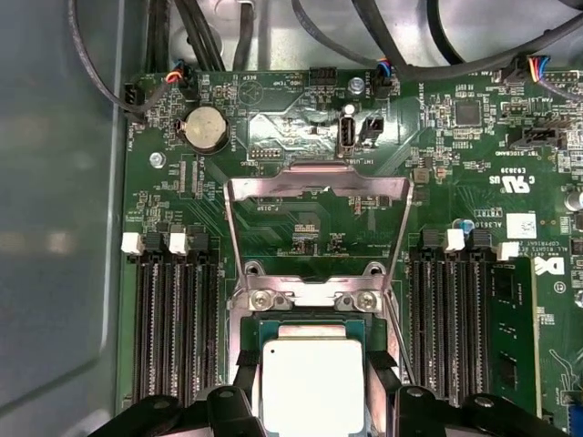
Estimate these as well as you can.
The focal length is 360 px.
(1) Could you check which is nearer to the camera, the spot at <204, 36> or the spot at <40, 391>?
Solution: The spot at <40, 391> is the nearer one.
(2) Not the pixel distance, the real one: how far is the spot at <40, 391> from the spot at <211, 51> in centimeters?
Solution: About 16.7 centimetres.
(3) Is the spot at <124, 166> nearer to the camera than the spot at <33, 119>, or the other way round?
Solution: The spot at <33, 119> is closest.
